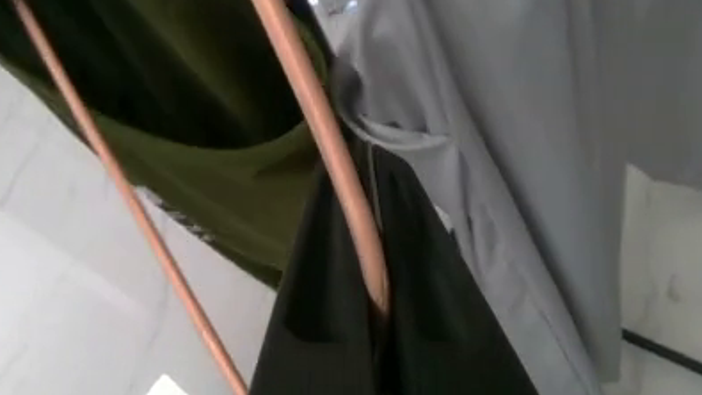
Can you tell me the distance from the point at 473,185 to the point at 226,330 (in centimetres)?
109.1

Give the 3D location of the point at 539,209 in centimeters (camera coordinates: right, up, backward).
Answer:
(13.2, -0.7, -41.4)

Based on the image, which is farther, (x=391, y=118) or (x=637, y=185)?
(x=637, y=185)

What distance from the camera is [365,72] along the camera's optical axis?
0.300m

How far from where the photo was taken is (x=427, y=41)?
29.2cm

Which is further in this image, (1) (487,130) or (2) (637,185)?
(2) (637,185)

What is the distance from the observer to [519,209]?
40.8 centimetres

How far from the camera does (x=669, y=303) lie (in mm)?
1065

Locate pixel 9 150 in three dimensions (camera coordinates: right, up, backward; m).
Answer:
(-1.303, 0.180, -2.067)

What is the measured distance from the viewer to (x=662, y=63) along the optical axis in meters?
0.535

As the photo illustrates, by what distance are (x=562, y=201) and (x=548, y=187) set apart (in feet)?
0.078

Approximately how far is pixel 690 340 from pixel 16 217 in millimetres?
1884

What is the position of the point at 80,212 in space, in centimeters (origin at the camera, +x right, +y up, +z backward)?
(-85.8, -4.6, -174.5)

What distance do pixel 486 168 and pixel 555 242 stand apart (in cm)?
12.7

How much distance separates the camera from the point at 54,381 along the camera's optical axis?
55.13 inches

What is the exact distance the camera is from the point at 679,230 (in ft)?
3.710

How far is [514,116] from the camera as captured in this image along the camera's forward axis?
0.345 metres

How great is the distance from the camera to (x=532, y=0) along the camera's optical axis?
0.290 meters

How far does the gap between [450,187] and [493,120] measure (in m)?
0.048

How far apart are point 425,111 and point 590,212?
0.209 m

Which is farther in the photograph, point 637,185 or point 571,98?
point 637,185
